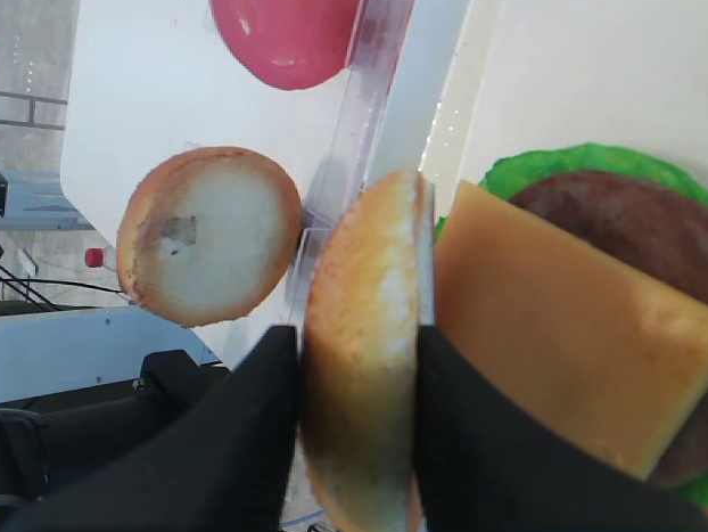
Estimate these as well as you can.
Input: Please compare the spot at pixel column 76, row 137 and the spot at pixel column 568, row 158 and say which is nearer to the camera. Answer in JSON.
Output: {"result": "spot at pixel column 568, row 158"}
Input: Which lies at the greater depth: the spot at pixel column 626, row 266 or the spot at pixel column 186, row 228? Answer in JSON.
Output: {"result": "spot at pixel column 186, row 228"}
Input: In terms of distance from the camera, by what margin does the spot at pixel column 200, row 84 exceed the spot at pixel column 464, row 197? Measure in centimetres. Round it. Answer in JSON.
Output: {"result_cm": 22}
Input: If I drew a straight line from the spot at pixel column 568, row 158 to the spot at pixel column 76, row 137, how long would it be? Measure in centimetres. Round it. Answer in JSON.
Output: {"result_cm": 54}
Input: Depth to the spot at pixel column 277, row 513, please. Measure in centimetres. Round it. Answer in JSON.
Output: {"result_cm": 10}
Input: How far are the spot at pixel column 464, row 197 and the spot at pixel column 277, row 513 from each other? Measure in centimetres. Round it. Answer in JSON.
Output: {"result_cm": 11}
